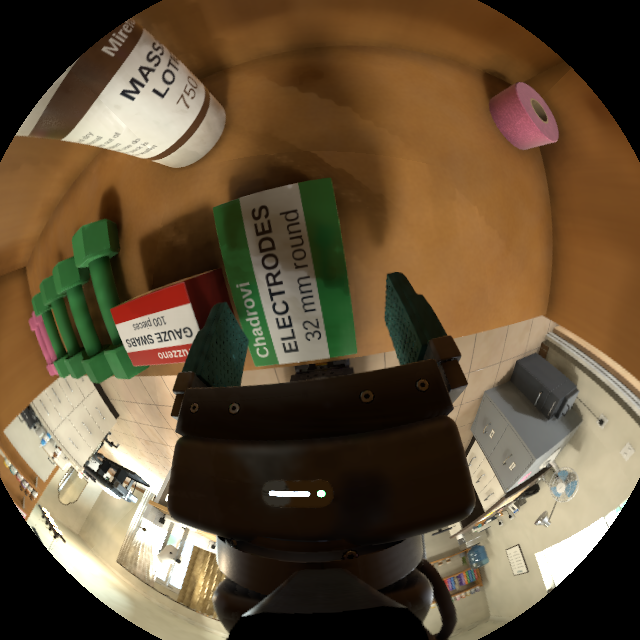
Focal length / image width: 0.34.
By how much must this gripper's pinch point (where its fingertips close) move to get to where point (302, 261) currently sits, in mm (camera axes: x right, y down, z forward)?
(-5, -33, 8)

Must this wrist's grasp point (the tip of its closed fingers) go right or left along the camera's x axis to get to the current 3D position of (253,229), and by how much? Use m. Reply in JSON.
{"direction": "left", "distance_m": 0.038}

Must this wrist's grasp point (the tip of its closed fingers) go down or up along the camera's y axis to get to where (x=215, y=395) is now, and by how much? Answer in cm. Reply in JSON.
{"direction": "down", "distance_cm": 3.3}

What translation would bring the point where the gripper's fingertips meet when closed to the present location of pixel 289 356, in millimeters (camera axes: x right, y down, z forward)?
(-17, 34, 35)

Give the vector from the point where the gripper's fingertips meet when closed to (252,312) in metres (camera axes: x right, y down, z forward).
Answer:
(-0.043, 0.000, 0.022)

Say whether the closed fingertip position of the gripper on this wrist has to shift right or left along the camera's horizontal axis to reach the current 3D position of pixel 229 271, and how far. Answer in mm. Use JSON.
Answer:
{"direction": "left", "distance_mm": 58}

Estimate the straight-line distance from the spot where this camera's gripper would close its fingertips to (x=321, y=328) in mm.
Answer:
29

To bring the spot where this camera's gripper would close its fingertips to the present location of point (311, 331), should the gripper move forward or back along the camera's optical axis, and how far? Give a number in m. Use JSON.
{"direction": "forward", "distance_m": 0.027}

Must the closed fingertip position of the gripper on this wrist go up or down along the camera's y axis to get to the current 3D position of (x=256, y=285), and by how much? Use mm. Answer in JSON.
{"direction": "up", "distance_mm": 19}

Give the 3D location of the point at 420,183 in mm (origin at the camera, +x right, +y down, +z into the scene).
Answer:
(84, -114, 140)

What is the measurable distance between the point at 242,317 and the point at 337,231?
0.09 m

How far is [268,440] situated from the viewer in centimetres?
5.6

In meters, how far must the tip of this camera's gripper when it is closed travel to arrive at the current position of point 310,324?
0.03

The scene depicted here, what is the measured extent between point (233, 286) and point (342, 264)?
79 mm

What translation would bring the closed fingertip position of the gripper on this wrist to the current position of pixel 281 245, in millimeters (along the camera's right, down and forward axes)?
(-19, -44, 4)

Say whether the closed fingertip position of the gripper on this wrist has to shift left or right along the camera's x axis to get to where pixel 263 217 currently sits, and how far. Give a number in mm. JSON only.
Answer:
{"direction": "left", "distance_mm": 31}

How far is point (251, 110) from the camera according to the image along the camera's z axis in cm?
11.6

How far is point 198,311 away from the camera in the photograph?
0.13 metres

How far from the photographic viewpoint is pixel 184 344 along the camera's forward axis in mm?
133

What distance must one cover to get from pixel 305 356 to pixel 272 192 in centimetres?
12.2
